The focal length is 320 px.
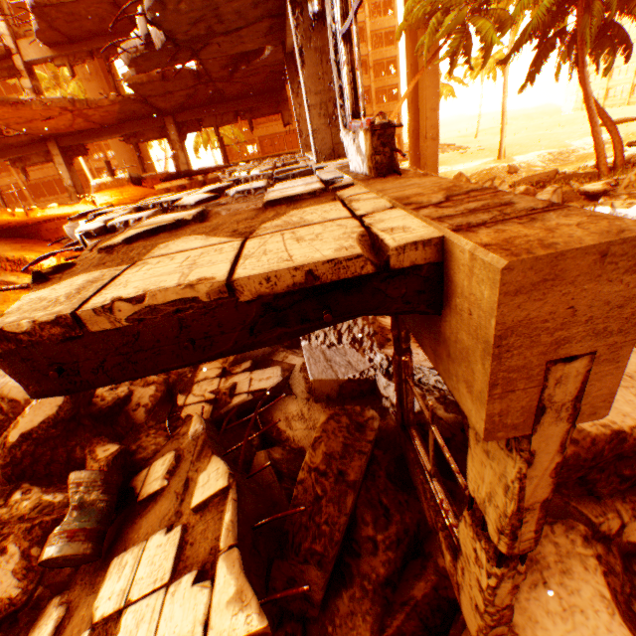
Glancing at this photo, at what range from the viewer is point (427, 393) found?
4.25 meters

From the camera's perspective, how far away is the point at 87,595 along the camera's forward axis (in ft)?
10.5

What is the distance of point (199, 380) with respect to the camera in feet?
19.0

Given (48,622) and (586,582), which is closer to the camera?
(586,582)

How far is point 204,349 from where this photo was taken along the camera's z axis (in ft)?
4.10

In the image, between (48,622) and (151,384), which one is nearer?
(48,622)

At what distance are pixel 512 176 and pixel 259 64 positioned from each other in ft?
85.2

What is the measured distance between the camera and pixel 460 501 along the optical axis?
11.4 ft

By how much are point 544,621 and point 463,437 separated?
5.00ft

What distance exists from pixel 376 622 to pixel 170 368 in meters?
3.43

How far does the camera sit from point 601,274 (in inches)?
33.5

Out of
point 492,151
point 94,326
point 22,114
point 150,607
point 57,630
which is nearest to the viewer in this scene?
point 94,326

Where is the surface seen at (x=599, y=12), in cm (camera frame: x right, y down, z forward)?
(1348, -1462, 1522)

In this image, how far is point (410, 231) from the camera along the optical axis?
121cm

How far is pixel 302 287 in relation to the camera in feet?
3.80

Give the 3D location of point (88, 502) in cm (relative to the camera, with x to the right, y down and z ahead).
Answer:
(-251, 202, 348)

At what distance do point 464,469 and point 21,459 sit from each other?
5.66m

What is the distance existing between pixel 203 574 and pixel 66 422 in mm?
3445

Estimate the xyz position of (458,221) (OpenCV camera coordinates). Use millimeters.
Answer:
(516, -356, 1167)

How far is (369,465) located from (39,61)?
18666mm

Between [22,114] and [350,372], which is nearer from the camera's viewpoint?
[350,372]

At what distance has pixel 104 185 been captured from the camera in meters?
9.66

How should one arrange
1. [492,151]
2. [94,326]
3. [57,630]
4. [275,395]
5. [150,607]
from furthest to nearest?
[492,151] > [275,395] > [57,630] > [150,607] > [94,326]
